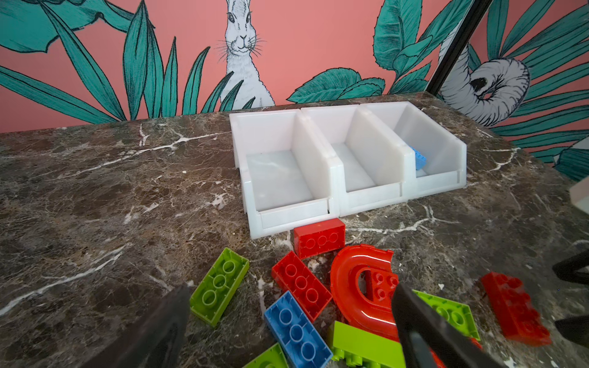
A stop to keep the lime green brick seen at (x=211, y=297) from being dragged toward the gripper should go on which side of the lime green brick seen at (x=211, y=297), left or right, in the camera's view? right
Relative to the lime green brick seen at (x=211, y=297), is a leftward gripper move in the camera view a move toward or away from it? toward
